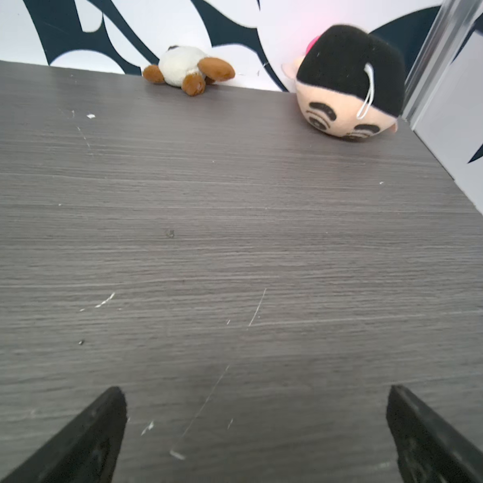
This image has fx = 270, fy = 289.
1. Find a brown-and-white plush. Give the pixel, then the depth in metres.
(188, 69), 0.327 metres
